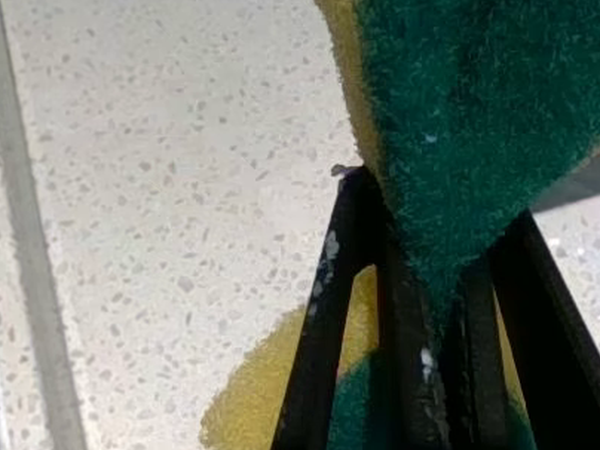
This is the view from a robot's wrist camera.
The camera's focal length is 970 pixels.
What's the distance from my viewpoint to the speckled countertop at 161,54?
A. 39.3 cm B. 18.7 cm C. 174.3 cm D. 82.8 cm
A
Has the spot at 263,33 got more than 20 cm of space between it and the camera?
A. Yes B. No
A
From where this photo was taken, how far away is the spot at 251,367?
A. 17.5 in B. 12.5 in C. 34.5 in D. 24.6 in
B
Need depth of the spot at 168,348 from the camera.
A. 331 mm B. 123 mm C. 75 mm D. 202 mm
A
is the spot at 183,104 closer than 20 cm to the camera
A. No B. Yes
A
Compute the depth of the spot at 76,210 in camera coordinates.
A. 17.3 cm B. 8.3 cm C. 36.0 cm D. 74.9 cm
C
